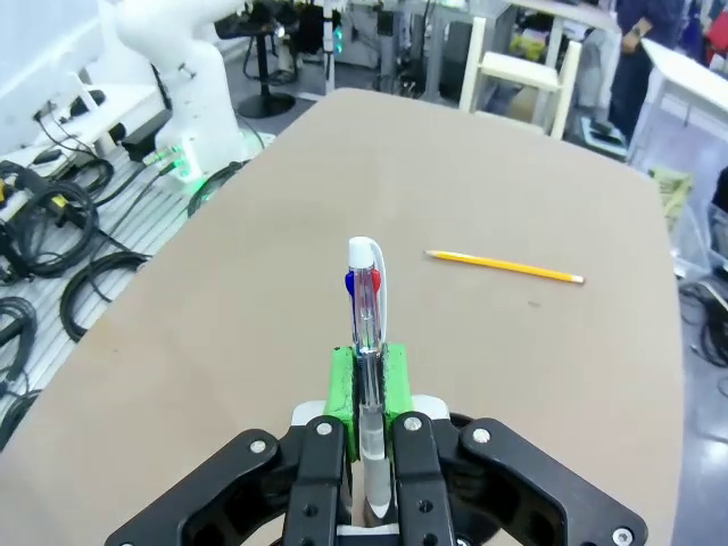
Prompt: What's the camera's distance to the point at (x=625, y=226), in inches? Answer in a sentence.
Response: The distance between the lens and the point at (x=625, y=226) is 18.7 inches.

Prompt: Is the gap between the camera and the point at (x=355, y=134) smaller than 50 inches?
Response: yes

Prompt: Tell me which of the point at (x=74, y=40) and the point at (x=11, y=361) sits nearer to the lens. Answer in a sentence.
Response: Between the point at (x=11, y=361) and the point at (x=74, y=40), the nearer to the camera turns out to be the point at (x=11, y=361).

Prompt: Give the depth of the point at (x=622, y=470) relative to the camera. In inches, please. Answer in a sentence.
Response: The point at (x=622, y=470) lies at roughly 11.0 inches from the camera.

Prompt: Guess how far the point at (x=578, y=188) is from the lens. In inches, please. Answer in a sentence.
Response: Looking through the camera, the point at (x=578, y=188) is about 20.6 inches away.

